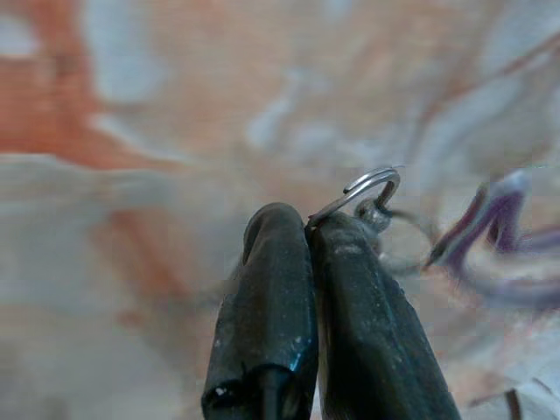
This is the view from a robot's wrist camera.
> How much distance separates the camera from point x=45, y=189? Use a full sentence.
From where the picture was taken, point x=45, y=189 is about 11.4 centimetres away.
> For this image, is point x=152, y=85 less than 20 centimetres away from the camera? Answer yes or no.
Yes
> What is the depth value of point x=132, y=116? Use a full sentence.
In camera coordinates, point x=132, y=116 has a depth of 11.0 centimetres.
> Which would the camera see as farther away: point x=246, y=209 or point x=66, y=154? Use a full sentence.
Between point x=246, y=209 and point x=66, y=154, the one lying at greater depth is point x=246, y=209.
> Does point x=427, y=12 appear closer to the camera than point x=39, y=54 in this picture? Answer yes or no.
No
